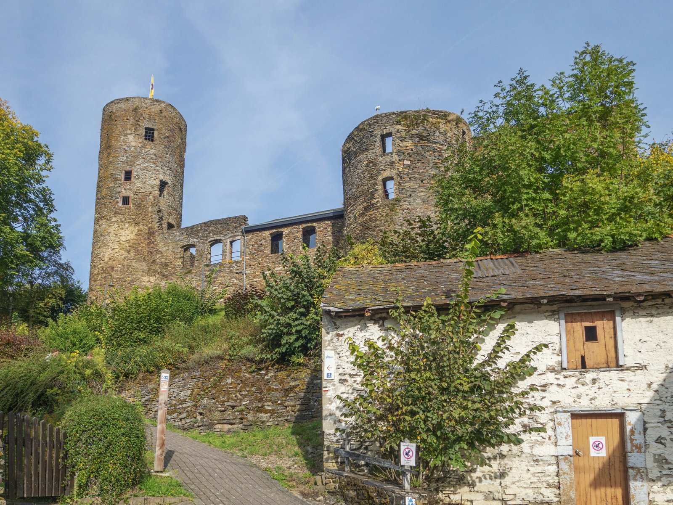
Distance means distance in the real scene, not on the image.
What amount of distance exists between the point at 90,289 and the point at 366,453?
26012 mm

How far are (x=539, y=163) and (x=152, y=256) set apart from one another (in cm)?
2314

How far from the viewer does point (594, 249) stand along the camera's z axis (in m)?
12.9

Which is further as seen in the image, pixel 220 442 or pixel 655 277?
pixel 220 442

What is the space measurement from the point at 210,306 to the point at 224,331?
20.9ft

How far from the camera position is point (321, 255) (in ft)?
65.0

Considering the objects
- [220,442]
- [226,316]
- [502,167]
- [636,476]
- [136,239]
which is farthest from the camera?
[136,239]

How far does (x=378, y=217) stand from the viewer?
79.3ft

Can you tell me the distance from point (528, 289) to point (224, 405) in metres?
8.60

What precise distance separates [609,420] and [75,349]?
678 inches

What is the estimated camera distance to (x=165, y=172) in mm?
34438

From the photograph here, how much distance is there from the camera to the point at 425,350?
32.6 feet

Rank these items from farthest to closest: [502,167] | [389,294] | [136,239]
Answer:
[136,239], [502,167], [389,294]

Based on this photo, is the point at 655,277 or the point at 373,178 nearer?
the point at 655,277

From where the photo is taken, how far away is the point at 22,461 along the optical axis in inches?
335

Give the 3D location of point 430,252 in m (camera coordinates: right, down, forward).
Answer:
(2.94, -0.01, 18.58)

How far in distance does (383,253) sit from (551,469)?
11.1 meters

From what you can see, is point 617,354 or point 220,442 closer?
point 617,354

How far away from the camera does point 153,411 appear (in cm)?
1627

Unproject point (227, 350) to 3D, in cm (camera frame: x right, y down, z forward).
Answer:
(-336, 303, 1830)

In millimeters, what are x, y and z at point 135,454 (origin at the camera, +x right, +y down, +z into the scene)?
(-3186, 3209, 9430)

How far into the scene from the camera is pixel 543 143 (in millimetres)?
17094

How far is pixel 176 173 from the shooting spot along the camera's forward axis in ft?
116
